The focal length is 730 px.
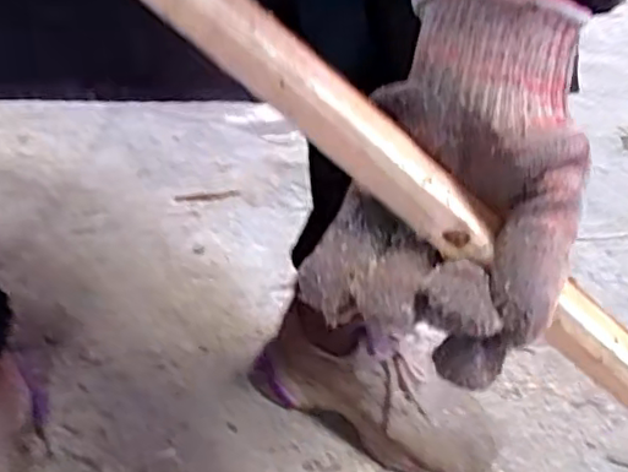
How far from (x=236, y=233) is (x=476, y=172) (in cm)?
59.0

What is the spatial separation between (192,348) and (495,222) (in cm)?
45.3

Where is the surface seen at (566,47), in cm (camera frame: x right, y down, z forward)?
(9.5, -7.0, 26.6)

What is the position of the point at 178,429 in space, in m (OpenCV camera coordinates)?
(-0.103, 0.151, 0.582)

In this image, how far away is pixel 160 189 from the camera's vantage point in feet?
3.066

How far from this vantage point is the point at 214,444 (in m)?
0.567

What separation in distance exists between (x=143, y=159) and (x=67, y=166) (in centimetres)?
9.0

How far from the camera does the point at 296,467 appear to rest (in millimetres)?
547

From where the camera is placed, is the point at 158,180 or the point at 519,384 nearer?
the point at 519,384

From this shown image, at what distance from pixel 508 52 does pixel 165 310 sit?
0.526 metres

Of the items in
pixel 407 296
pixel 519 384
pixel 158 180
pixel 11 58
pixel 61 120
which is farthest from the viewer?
pixel 61 120

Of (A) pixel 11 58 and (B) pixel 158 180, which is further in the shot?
(B) pixel 158 180

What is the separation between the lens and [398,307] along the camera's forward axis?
0.816 feet

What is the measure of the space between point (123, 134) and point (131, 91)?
2.565 ft

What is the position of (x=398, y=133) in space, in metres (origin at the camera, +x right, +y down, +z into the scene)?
(0.033, -0.038, 0.274)

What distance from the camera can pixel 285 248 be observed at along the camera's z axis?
2.698ft

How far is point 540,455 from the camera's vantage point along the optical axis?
21.95 inches

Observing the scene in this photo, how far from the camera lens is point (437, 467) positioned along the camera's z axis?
20.60 inches

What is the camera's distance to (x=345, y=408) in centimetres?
55.3

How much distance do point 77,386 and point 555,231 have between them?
48.4 centimetres

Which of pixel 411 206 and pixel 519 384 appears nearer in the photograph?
pixel 411 206

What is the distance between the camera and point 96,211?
87.6 centimetres

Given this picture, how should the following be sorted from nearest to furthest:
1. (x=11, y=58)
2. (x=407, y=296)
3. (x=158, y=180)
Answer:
(x=407, y=296) < (x=11, y=58) < (x=158, y=180)
